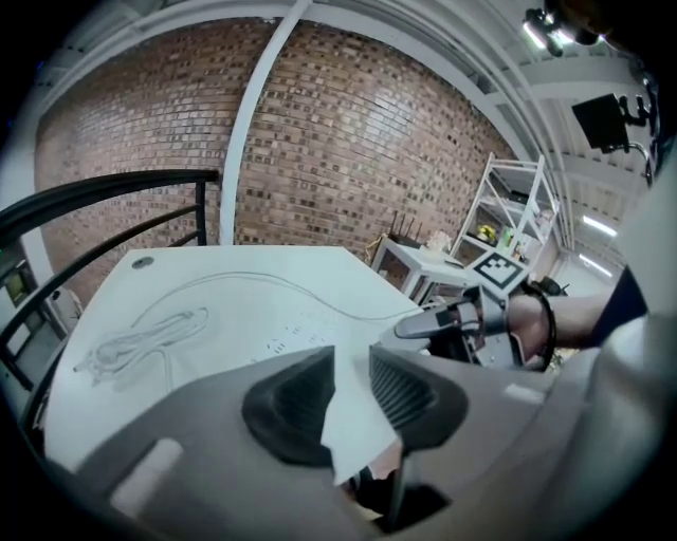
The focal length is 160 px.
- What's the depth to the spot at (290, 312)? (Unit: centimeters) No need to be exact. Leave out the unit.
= 30
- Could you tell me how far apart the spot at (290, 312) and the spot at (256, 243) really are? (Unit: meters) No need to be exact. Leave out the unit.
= 1.09
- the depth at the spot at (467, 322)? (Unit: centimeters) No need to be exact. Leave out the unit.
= 15
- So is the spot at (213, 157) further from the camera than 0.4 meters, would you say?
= Yes
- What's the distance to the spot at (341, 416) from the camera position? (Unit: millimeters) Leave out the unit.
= 157
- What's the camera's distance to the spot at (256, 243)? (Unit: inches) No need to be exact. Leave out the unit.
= 46
